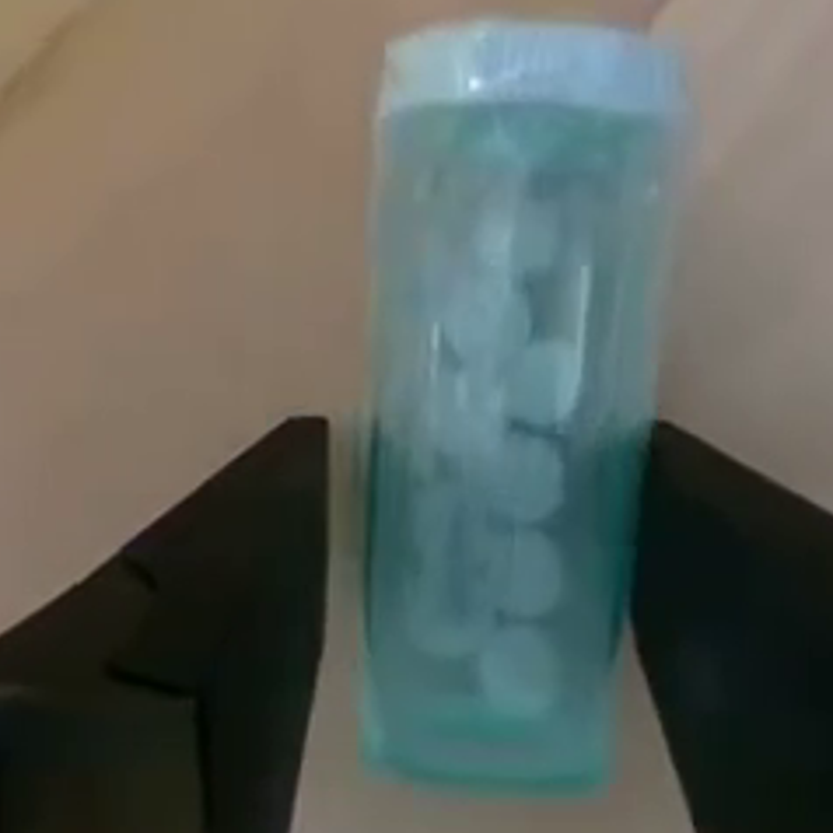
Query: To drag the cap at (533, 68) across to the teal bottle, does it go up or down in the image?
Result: down
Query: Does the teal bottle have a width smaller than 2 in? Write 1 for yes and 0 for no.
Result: 1
